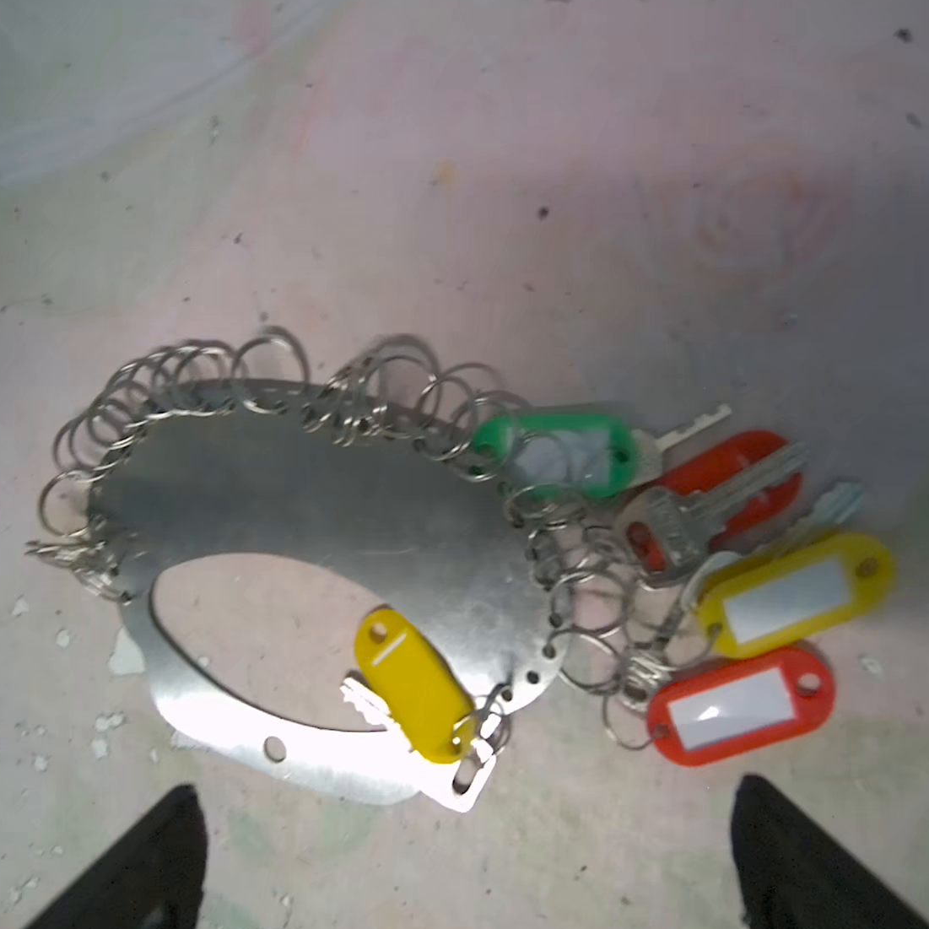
If the arm must approach the yellow-tagged key seen at (x=404, y=669) from the side without crossing over the yellow key tag seen at (x=797, y=596) in the image, should it come from the right or left?
=> Left
Which way, left or right in the camera view, would the yellow-tagged key seen at (x=404, y=669) need to slide to close the horizontal gap with the yellow key tag seen at (x=797, y=596)?
=> Right
